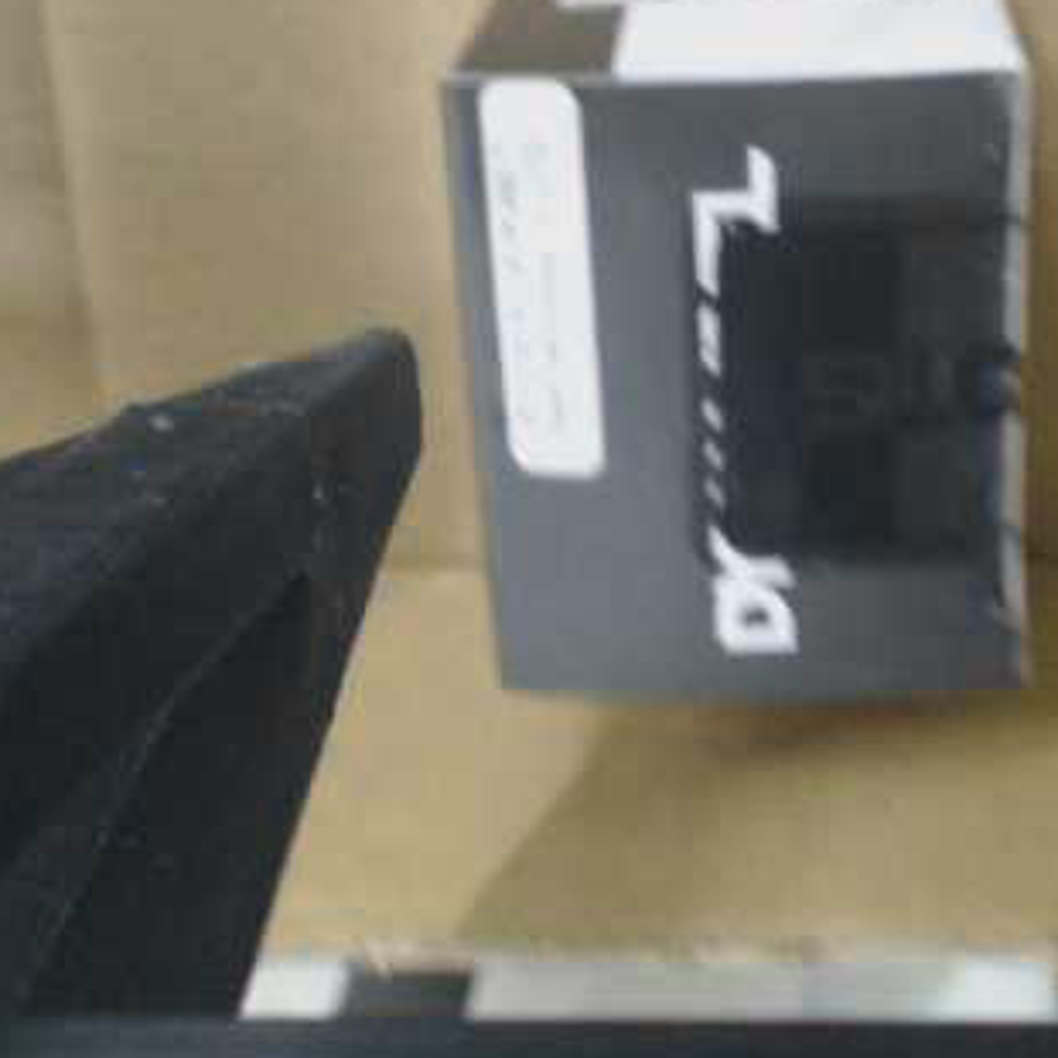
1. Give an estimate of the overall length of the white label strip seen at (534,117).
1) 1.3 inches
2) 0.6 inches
1) 1.3 inches
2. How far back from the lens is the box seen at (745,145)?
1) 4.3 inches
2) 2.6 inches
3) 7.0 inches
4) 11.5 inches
3) 7.0 inches
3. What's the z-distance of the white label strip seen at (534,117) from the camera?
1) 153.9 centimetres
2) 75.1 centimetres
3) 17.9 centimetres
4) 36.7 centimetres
3) 17.9 centimetres
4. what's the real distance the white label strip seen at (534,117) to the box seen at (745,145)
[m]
0.017 metres.
